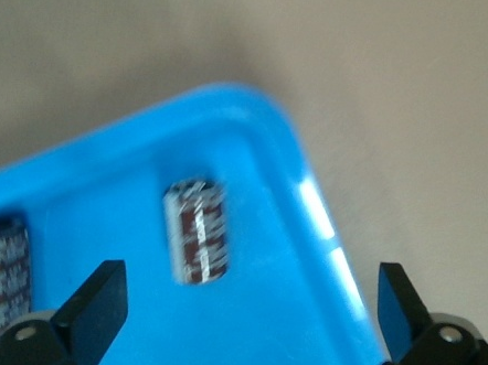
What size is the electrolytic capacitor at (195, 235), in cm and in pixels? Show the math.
Real span ~ 5.3 cm
Endpoints: (192, 180), (199, 283)
Span in pixels = sqrt((199 - 192)**2 + (283 - 180)**2) = 103 px
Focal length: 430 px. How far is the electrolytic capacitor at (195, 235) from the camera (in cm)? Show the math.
Distance from the camera = focal length * real span / span in pixels = 430 * 5.3 / 103 = 22.1 cm
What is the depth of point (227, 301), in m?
0.244
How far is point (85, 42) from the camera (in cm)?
21.2
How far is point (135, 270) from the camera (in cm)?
23.3
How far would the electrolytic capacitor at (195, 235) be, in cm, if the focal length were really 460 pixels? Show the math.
Distance from the camera = focal length * real span / span in pixels = 460 * 5.3 / 103 = 23.7 cm
